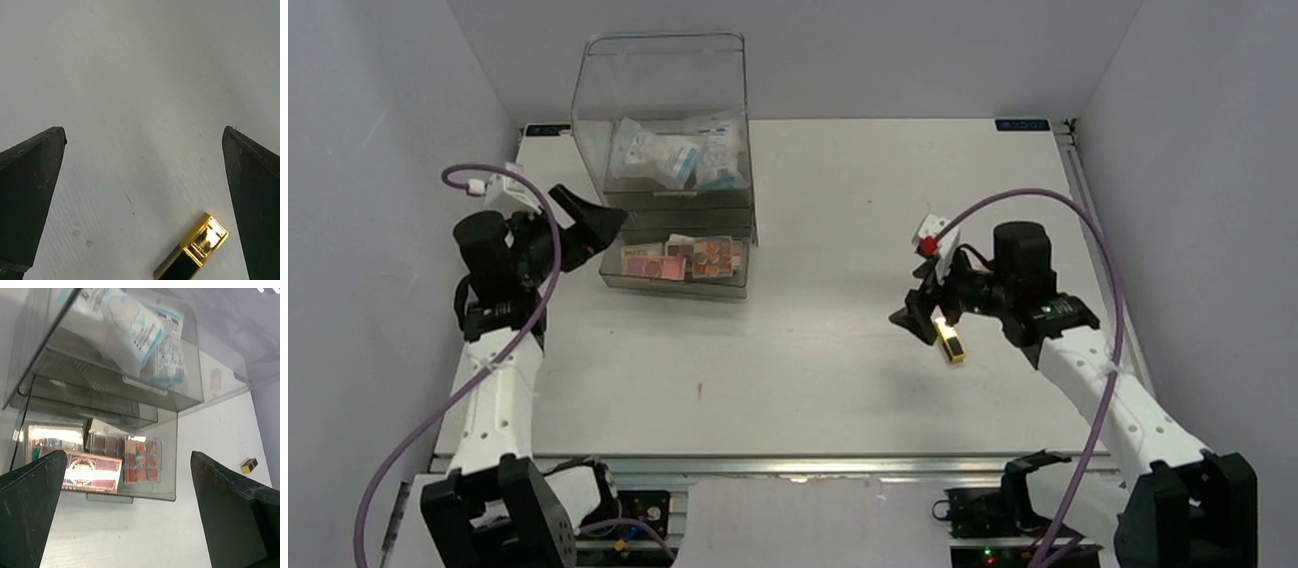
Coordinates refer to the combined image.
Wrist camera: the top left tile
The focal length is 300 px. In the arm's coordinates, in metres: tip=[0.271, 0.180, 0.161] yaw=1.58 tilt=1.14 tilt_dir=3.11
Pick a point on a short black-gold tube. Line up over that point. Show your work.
Short black-gold tube: pixel (192, 255)
Going straight down, the gripper lands at: (138, 156)
Offset right in the picture ≈ 0.047 m
Offset up in the picture ≈ -0.084 m
Picture right, in the arm's axes = (cos(yaw), sin(yaw)) = (cos(1.58), sin(1.58)) = (-0.009, 1.000)
Picture up, in the arm's axes = (-sin(yaw), cos(yaw)) = (-1.000, -0.009)
Move = offset right × picture right + offset up × picture up = 0.047 × (-0.009, 1.000) + (-0.084) × (-1.000, -0.009) = (0.084, 0.048) m
Goal = tip + move = (0.271, 0.180) + (0.084, 0.048) = (0.355, 0.228) m
Distance to move = √(0.084² + 0.048²) = 0.097 m
Lined up to begin with (within 0.02 m)? 0.097 ≥ 0.02, so no
